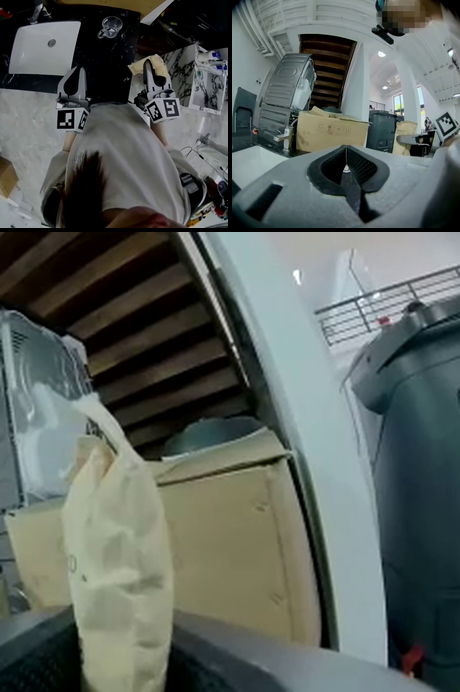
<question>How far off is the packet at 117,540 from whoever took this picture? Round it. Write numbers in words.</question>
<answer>Three inches</answer>
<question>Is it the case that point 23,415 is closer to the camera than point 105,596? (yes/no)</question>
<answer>No</answer>
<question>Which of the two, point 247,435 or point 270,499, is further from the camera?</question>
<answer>Point 247,435</answer>
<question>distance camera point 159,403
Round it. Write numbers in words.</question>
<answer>Ninety-three inches</answer>
